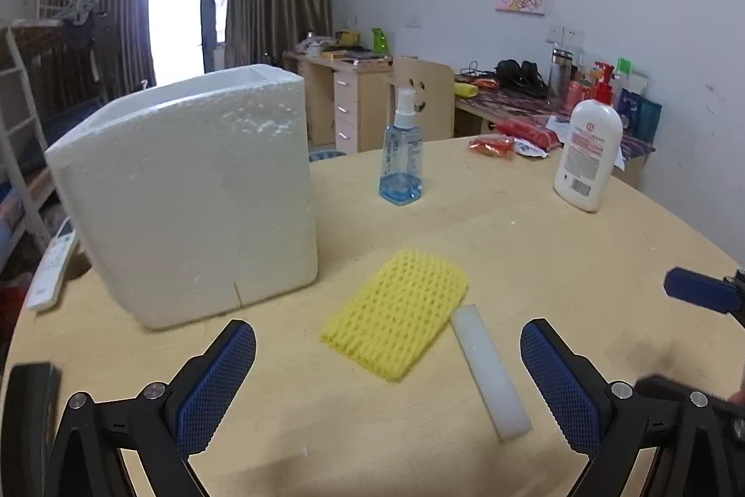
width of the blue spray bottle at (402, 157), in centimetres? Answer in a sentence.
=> In reality, the blue spray bottle at (402, 157) is 4.4 centimetres wide.
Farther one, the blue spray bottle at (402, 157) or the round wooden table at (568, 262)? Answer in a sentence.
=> Of the blue spray bottle at (402, 157) and the round wooden table at (568, 262), the one sitting further away is the blue spray bottle.
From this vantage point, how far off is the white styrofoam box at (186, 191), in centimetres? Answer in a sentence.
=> Looking through the camera, the white styrofoam box at (186, 191) is about 16.5 centimetres away.
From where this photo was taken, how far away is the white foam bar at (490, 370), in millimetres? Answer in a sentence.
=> In this image, the depth of the white foam bar at (490, 370) is roughly 189 millimetres.
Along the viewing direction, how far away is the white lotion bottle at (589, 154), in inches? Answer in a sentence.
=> The camera sees the white lotion bottle at (589, 154) at a depth of 13.6 inches.
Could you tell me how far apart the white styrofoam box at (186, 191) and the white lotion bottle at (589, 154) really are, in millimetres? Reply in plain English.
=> Straight-line distance, the white styrofoam box at (186, 191) to the white lotion bottle at (589, 154): 424 millimetres.
